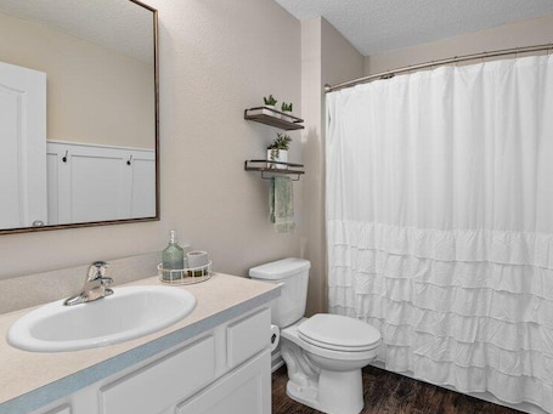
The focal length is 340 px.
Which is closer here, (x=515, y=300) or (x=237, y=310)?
(x=237, y=310)

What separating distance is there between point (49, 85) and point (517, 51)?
212 cm

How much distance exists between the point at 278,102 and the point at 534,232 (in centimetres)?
170

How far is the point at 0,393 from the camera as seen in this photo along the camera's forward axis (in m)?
0.74

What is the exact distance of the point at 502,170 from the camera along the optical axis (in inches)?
66.3

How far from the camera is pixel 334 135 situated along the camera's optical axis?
7.69 ft

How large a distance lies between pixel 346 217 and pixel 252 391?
4.34 feet

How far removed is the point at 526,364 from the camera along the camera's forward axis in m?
1.66

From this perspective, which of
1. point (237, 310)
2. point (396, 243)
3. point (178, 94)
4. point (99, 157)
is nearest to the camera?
point (237, 310)

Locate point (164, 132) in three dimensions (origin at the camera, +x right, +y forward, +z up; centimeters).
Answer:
(-50, 163, 34)

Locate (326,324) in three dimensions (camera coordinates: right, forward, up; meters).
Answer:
(0.30, 1.95, -0.68)

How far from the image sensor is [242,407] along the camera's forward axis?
1.24 metres

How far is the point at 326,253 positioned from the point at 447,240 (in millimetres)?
899

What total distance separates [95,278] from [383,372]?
72.1 inches

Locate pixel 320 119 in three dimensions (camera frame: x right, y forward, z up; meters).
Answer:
(0.33, 2.42, 0.64)

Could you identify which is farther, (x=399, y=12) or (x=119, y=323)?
(x=399, y=12)

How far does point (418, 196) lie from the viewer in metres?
1.97

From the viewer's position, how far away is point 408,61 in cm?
272

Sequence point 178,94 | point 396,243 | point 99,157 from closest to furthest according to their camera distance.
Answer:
point 99,157 → point 178,94 → point 396,243

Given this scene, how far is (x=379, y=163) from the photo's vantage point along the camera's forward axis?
2.14m

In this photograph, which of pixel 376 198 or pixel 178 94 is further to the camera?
pixel 376 198

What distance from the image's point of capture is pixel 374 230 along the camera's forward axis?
7.15 feet

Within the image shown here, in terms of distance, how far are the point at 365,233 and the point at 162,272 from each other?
4.28 feet
